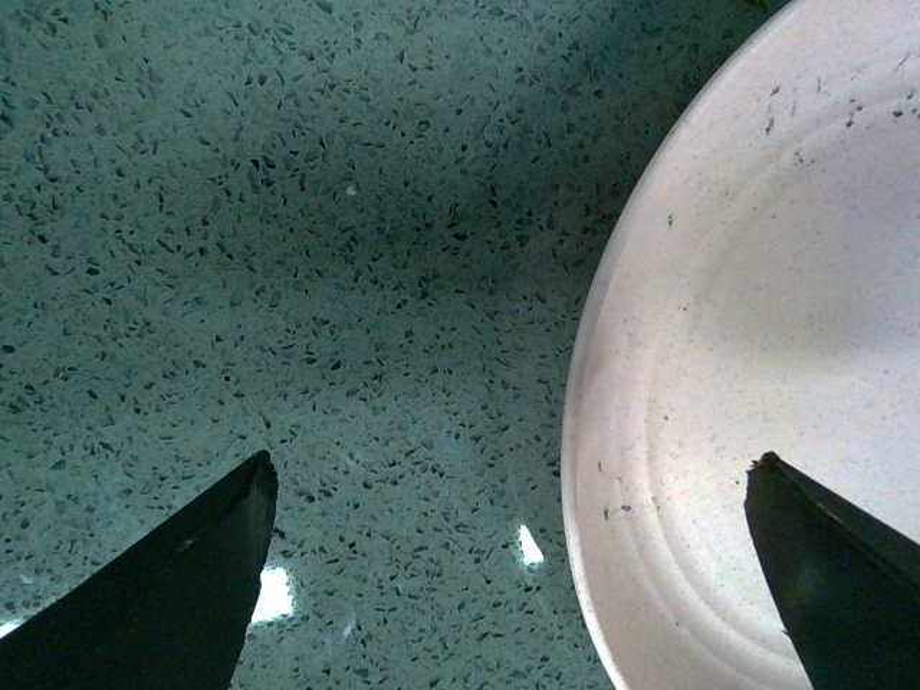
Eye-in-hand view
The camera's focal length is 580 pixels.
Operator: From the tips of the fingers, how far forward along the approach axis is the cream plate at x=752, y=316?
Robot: About 5.0 cm.
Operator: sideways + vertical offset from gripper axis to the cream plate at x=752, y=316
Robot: That's 6.4 cm to the right and 0.6 cm up.
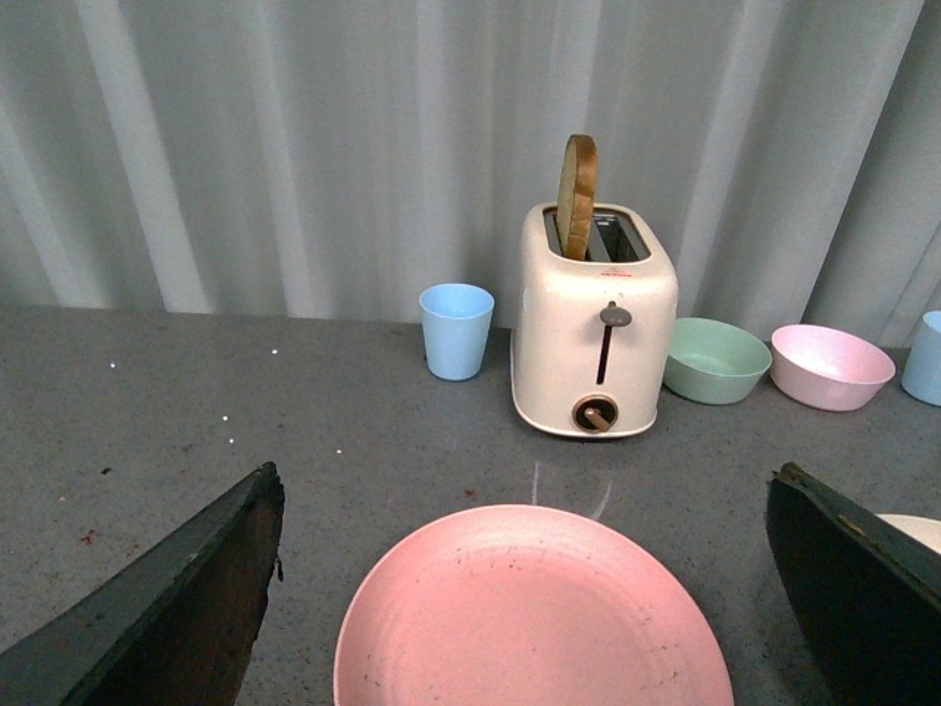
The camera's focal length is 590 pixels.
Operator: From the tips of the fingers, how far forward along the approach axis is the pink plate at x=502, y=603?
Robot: About 18.7 cm.
